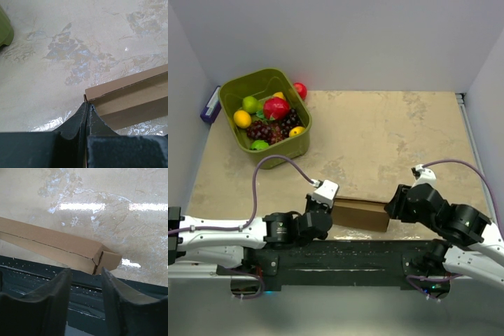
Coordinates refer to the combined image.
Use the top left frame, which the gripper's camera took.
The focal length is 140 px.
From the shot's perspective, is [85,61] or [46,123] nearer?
[46,123]

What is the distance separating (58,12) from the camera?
378mm

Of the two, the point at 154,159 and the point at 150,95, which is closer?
the point at 154,159

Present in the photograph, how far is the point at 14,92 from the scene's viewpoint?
1.021 ft

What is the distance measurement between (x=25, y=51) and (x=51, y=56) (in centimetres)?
6.7

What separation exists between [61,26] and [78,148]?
352 millimetres

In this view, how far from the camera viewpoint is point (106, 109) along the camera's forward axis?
0.482 feet

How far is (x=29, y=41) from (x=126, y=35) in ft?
0.800

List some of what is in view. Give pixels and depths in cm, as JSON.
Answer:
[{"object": "box", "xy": [150, 94], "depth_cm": 14.5}]

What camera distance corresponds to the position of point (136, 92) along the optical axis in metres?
0.147

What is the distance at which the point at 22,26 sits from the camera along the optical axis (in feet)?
1.223

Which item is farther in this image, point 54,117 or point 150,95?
point 54,117

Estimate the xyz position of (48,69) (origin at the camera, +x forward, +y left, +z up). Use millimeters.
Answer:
(322, 82, 33)

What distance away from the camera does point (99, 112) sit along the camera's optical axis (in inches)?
5.79

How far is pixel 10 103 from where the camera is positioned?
30.4 cm

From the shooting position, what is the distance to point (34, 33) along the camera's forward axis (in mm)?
362

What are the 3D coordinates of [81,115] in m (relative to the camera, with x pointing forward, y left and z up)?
(0.108, 0.002, -0.025)

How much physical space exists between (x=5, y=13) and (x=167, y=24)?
1.287ft
